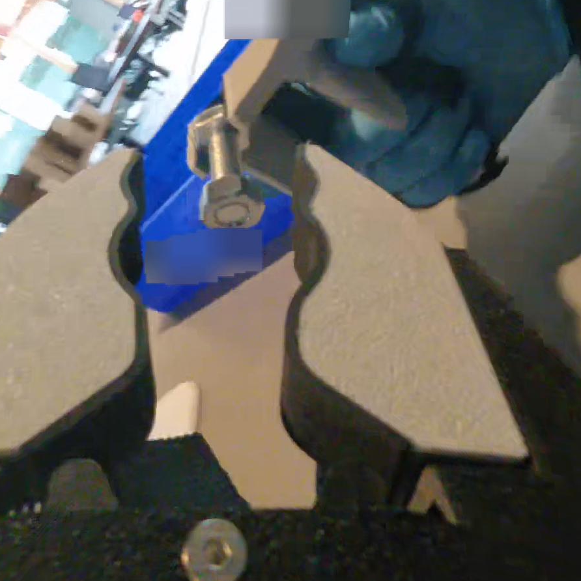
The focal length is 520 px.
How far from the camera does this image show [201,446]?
11.23 inches

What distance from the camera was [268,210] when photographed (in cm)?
43.8

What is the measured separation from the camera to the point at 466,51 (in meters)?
0.21

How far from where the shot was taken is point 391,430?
6.9 cm

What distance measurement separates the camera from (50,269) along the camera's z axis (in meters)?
0.08

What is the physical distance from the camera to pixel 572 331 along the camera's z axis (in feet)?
0.78
